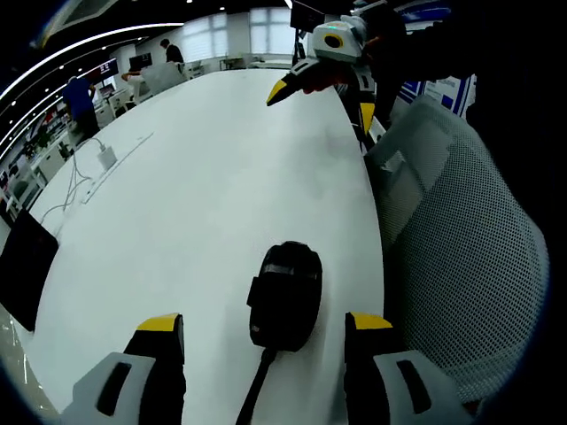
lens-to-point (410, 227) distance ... 21.1 centimetres
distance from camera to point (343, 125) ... 46.0 centimetres
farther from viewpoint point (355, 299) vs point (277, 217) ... Point (277, 217)
